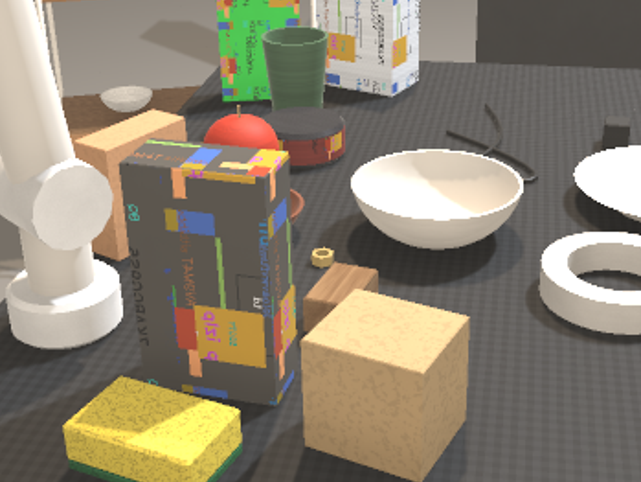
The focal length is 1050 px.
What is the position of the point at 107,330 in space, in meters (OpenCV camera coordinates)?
(-0.148, 0.062, 0.744)

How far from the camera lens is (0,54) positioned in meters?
0.644

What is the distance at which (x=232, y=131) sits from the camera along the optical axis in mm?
938

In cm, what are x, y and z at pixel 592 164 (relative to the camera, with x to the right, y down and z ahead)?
(24.9, -7.0, 95.3)

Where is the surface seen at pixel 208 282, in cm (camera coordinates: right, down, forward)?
(-6.7, 2.5, 64.0)

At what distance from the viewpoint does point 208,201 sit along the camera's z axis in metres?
0.615

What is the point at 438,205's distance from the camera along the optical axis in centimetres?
91.2

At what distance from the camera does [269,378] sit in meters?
0.659

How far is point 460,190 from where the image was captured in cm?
91.3

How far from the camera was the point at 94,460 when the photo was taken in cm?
60.7

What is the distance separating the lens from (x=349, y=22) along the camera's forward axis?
1177 millimetres

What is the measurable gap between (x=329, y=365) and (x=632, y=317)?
0.248m

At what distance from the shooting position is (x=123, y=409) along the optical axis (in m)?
0.618
